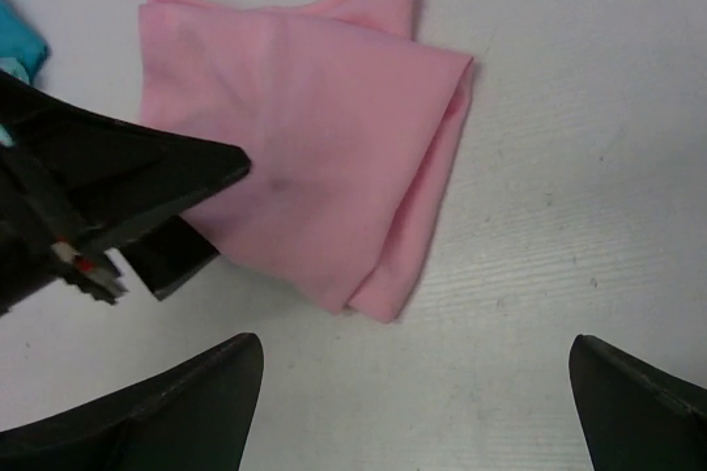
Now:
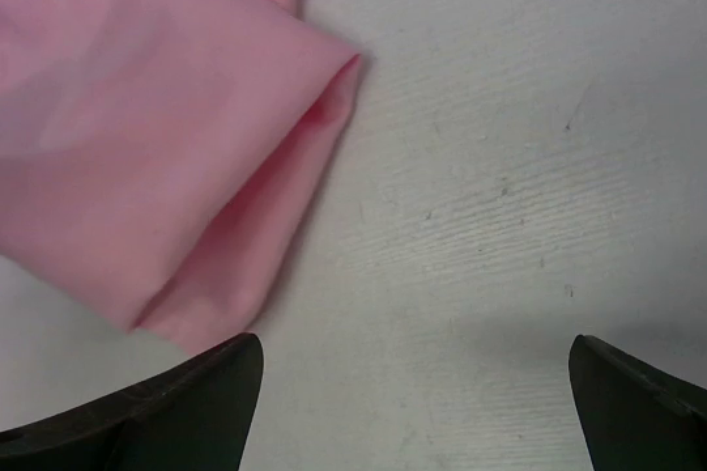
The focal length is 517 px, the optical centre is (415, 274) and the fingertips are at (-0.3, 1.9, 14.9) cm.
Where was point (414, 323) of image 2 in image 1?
[469, 303]
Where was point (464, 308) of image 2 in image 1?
[510, 292]
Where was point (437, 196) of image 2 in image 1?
[495, 204]
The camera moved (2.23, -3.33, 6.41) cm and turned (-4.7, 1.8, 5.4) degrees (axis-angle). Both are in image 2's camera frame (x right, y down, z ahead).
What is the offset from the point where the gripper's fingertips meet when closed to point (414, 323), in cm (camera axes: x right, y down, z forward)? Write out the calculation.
Match in image 1: (469, 303)
Lens distortion: small
Corrected for the turn = (469, 303) rotated by (4.7, -1.8, -5.4) degrees = (453, 256)
Shift in y = 256 - 323 = -67 px
Pixels from centre = 256 - 274 = -18 px
Depth = (focal length * move down - pixels from centre * move ahead) / shift = (517 * (-3.33) - (-18) * 6.41) / (-67) = (-1721.61 - (-115.38)) / (-67) = -1606.23 / (-67) = 24.0 cm
Right of the camera = (x - centre x) * depth / focal length = (414 - 415) * 24.0 / 517 = 0.0 cm
Down from the camera = (y - centre y) * depth / focal length = (323 - 274) * 24.0 / 517 = 2.3 cm
Offset = (right, down, depth) - fingertips = (0.0, 2.3, 24.0) - (-0.3, 1.9, 14.9) = (0.3, 0.4, 9.1) cm
Is that point where the fingertips would close? no
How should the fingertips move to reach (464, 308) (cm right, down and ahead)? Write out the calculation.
Match in image 1: (510, 292)
Lens distortion: small
Corrected for the turn = (510, 292) rotated by (4.7, -1.8, -5.4) degrees = (493, 241)
Shift in y = 241 - 308 = -67 px
Pixels from centre = 241 - 274 = -33 px
Depth = (focal length * move down - pixels from centre * move ahead) / shift = (517 * (-3.33) - (-33) * 6.41) / (-67) = (-1721.61 - (-211.53)) / (-67) = -1510.08 / (-67) = 22.5 cm
Right of the camera = (x - centre x) * depth / focal length = (464 - 415) * 22.5 / 517 = 2.1 cm
Down from the camera = (y - centre y) * depth / focal length = (308 - 274) * 22.5 / 517 = 1.5 cm
Offset = (right, down, depth) - fingertips = (2.1, 1.5, 22.5) - (-0.3, 1.9, 14.9) = (2.4, -0.4, 7.6) cm
Is that point where the fingertips would close? no
